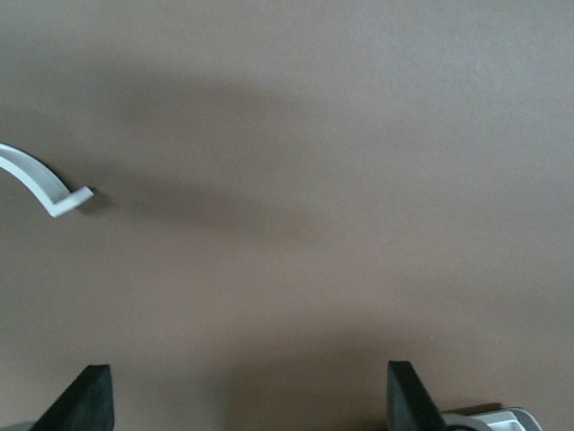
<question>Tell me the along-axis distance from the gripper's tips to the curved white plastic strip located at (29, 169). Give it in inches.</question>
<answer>7.2 inches.</answer>
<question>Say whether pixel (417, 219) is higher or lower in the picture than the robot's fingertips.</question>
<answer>Higher.</answer>
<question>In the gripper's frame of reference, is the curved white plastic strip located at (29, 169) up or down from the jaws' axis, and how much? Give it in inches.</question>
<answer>Up: 2.6 inches.</answer>
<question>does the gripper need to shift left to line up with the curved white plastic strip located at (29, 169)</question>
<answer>Yes.</answer>
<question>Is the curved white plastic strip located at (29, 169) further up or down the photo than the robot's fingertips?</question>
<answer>Up.</answer>
